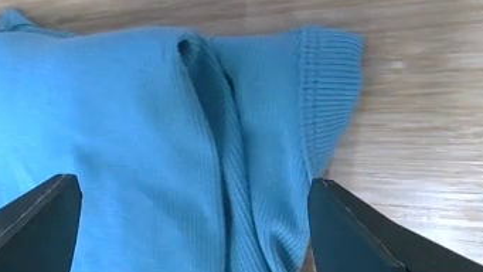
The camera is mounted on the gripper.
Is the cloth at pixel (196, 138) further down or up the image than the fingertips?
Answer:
In the image, the cloth at pixel (196, 138) appears further up.
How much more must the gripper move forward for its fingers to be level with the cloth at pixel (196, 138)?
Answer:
3.0 cm or so.
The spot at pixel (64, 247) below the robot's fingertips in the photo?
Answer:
Yes.
